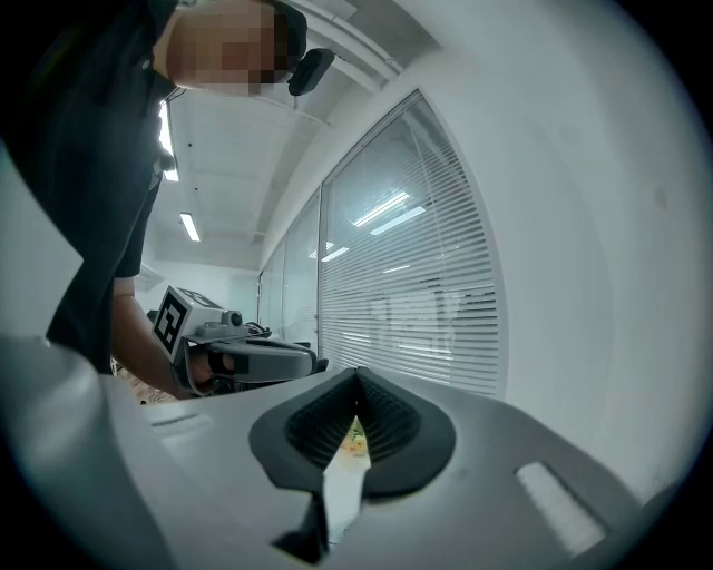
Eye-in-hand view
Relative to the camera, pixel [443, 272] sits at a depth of 22in.
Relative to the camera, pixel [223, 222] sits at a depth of 148in.
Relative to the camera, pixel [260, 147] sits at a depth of 78in.
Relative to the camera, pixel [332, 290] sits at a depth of 45in.
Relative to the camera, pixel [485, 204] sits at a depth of 17in.
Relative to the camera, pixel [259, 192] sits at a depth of 115in.
